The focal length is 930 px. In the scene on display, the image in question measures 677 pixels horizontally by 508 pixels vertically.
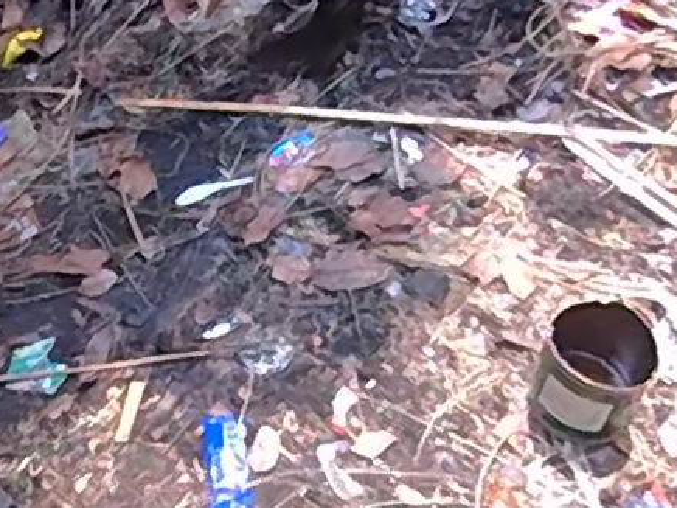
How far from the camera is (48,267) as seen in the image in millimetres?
1288

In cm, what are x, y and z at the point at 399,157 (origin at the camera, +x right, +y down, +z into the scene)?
(8.2, -13.4, 130.1)

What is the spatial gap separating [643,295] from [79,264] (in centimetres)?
71.6

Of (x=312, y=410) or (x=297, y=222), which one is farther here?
(x=297, y=222)

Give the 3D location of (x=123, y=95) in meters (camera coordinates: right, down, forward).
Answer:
(-0.350, -0.258, 1.474)

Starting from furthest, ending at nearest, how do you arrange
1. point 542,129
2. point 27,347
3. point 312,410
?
point 542,129 > point 27,347 > point 312,410

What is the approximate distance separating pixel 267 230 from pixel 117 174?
316mm

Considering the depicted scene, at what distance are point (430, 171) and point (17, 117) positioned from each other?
721mm

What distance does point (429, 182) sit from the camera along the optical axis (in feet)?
4.188

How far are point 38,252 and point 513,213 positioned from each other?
670 millimetres

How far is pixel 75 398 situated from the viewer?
1.096 meters

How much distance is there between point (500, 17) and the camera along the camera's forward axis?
146.2cm

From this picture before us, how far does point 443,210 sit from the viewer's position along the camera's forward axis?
4.078ft

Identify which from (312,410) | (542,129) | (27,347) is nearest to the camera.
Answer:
(312,410)

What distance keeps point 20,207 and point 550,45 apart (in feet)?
2.763

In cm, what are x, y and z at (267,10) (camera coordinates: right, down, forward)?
(-10.3, -35.7, 133.9)

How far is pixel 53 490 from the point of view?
1.019m

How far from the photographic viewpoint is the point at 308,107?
4.438 ft

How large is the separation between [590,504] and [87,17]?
1.114 m

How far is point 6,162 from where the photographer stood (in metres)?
1.468

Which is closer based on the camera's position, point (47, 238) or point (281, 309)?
point (281, 309)

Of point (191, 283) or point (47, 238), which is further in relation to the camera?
point (47, 238)

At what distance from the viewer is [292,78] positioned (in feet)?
4.477
